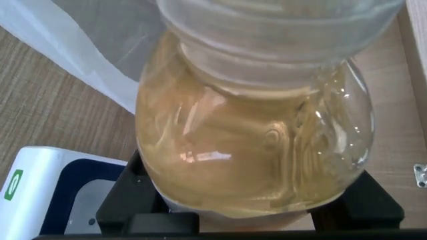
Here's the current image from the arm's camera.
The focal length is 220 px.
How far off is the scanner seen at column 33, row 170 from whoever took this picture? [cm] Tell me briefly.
Maybe 12.2 cm.
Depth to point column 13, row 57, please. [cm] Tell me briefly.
15.5 cm.
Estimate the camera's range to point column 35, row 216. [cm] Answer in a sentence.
I'd estimate 11.5 cm.
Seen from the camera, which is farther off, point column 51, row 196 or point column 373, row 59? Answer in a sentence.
Point column 373, row 59 is further away.
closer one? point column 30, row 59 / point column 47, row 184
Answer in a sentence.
The closer one is point column 47, row 184.
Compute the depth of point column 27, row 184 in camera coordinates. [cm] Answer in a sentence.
The depth is 12.0 cm.
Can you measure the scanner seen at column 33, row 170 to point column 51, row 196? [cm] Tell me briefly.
Somewhere around 1.9 cm.
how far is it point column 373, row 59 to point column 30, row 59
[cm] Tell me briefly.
40.8 cm or so.
